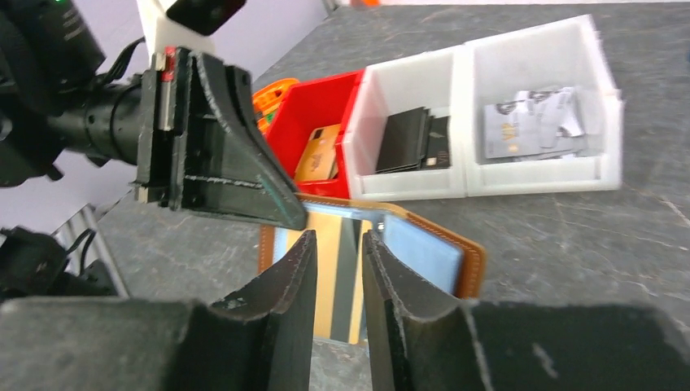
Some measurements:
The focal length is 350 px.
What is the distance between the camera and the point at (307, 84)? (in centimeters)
The point at (307, 84) sits about 48.5 cm away.
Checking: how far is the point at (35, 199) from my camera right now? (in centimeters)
64.3 cm, roughly.
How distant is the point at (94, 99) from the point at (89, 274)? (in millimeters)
Just about 407 mm.
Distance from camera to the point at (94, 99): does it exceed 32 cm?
no
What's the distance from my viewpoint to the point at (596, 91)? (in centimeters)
It's about 30.1 cm away.
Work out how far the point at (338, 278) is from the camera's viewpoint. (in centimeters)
It's about 22.0 cm away.
